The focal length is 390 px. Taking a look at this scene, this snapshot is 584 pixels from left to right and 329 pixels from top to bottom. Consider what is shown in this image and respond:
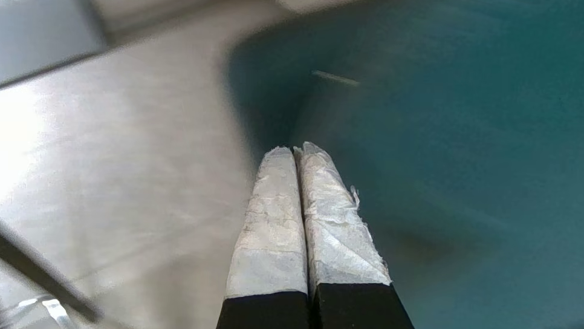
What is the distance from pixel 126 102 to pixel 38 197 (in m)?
0.479

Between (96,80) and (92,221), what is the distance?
74.5cm

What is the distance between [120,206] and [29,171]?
0.407 meters

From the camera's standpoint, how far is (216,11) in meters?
1.878

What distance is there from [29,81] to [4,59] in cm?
14.6

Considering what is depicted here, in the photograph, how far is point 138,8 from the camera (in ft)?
5.731

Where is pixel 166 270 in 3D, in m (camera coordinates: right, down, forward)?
(-0.315, 0.266, 0.952)

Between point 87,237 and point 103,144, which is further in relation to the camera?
point 103,144

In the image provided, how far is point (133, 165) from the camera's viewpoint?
4.025 feet

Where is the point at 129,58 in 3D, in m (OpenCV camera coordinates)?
(-0.707, -0.459, 1.662)

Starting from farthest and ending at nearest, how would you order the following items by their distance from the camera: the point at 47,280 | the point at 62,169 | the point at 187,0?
the point at 187,0
the point at 62,169
the point at 47,280

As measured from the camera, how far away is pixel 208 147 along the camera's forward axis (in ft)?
4.150

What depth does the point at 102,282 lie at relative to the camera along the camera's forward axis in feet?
3.090

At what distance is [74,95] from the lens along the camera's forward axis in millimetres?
1507

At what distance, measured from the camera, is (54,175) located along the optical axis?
121.8cm

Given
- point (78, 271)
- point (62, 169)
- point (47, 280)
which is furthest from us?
point (62, 169)

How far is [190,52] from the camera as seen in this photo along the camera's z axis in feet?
5.460

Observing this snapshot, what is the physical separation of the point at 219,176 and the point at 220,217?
15.5 cm

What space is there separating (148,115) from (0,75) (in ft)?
2.649

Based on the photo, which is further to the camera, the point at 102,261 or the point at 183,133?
the point at 183,133

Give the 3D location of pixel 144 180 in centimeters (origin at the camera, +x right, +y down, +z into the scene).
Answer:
(-45.5, 4.9, 117.8)

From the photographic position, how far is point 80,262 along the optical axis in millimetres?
985
